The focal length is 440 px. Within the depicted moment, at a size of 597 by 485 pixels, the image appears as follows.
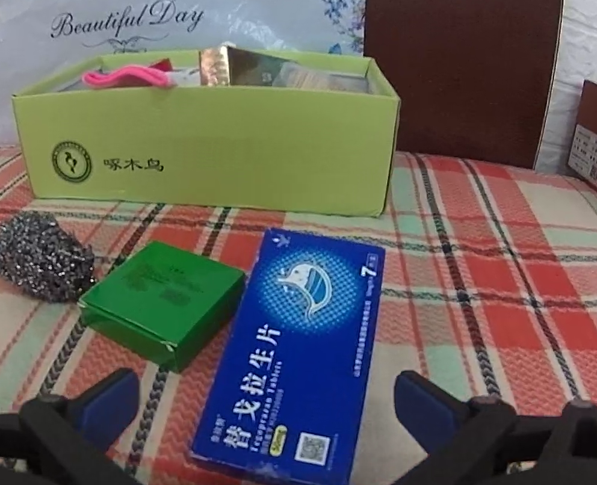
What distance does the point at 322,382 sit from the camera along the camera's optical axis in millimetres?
159

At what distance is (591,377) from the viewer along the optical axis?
19.9 centimetres

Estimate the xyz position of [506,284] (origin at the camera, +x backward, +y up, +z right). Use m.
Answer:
(-0.264, -0.025, 0.133)

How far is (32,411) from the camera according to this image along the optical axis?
2.90 inches

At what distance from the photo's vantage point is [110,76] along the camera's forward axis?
0.267m

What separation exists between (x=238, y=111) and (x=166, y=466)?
214mm

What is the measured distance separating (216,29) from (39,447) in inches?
16.43

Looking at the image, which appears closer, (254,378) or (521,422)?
(521,422)

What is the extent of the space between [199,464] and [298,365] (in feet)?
0.173

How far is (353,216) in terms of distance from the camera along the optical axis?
0.321 meters

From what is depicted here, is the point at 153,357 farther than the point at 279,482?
Yes

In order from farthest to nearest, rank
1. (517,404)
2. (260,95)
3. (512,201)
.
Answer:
(512,201), (260,95), (517,404)

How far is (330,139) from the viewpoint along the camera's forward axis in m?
0.287

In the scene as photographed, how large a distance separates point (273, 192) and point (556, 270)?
0.692 ft

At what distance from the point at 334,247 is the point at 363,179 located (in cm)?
11.4

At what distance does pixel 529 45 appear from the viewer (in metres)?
0.392

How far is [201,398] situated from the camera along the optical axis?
0.585 ft

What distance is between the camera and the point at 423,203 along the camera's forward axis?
1.127 feet

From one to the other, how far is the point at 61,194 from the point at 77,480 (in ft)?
1.027

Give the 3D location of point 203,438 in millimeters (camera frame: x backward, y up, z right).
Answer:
(-143, -68, -32)

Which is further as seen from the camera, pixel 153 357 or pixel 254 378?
pixel 153 357

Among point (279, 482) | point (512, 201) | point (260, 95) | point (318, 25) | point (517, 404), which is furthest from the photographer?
point (318, 25)

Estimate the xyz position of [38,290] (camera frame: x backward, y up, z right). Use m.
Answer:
(-0.209, -0.024, -0.138)
